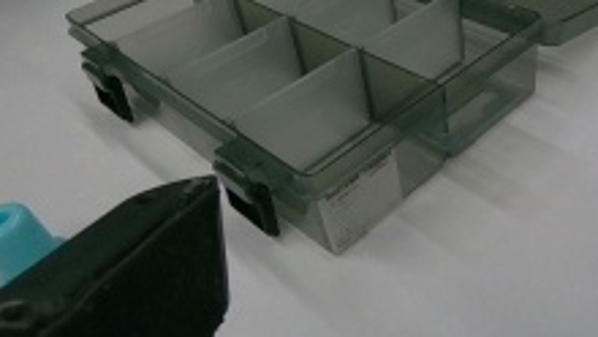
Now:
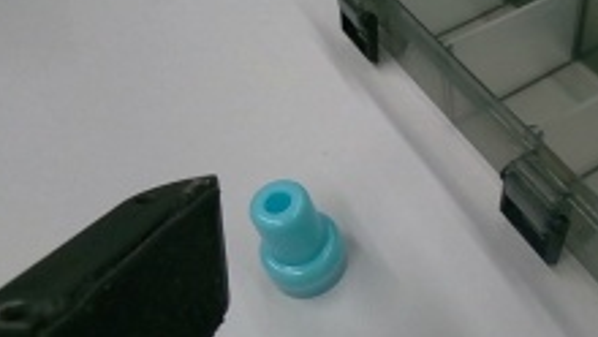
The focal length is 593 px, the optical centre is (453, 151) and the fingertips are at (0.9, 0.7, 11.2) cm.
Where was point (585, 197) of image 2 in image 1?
[267, 160]
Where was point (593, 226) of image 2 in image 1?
[285, 186]
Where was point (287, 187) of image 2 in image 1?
[8, 208]
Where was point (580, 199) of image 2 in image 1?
[264, 163]
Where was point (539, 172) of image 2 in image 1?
[236, 154]
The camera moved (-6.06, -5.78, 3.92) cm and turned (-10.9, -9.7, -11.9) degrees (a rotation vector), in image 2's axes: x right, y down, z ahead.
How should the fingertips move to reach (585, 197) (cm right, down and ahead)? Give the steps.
Match in image 1: (267, 160)
Lens distortion: small
With the camera's turn undone = (267, 160) rotated by (10.9, 9.7, 11.9) degrees = (383, 20)
Disparity in x = 383 - 585 = -202 px
Pixels from centre = 383 - 453 = -70 px
Depth = (focal length × move right - pixels from centre × move ahead) / disparity = (593 × (-6.06) - (-70) × 3.92) / (-202) = (-3593.58 - (-274.4)) / (-202) = -3319.18 / (-202) = 16.4 cm
Right of the camera = (x - centre x) × depth / focal length = (585 - 453) × 16.4 / 593 = 3.7 cm
Down from the camera = (y - centre y) × depth / focal length = (197 - 151) × 16.4 / 593 = 1.3 cm
From the fingertips = (right, down, depth) - fingertips = (3.7, 1.3, 16.4) - (0.9, 0.7, 11.2) = (2.8, 0.6, 5.2) cm
Between the fingers? no
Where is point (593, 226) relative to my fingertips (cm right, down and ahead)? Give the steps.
Match in image 1: (285, 186)
Lens distortion: small
With the camera's turn undone = (285, 186) rotated by (10.9, 9.7, 11.9) degrees = (396, 49)
Disparity in x = 396 - 593 = -197 px
Pixels from centre = 396 - 453 = -57 px
Depth = (focal length × move right - pixels from centre × move ahead) / disparity = (593 × (-6.06) - (-57) × 3.92) / (-197) = (-3593.58 - (-223.44)) / (-197) = -3370.14 / (-197) = 17.1 cm
Right of the camera = (x - centre x) × depth / focal length = (593 - 453) × 17.1 / 593 = 4.0 cm
Down from the camera = (y - centre y) × depth / focal length = (226 - 151) × 17.1 / 593 = 2.2 cm
From the fingertips = (right, down, depth) - fingertips = (4.0, 2.2, 17.1) - (0.9, 0.7, 11.2) = (3.1, 1.5, 5.9) cm
Between the fingers? no
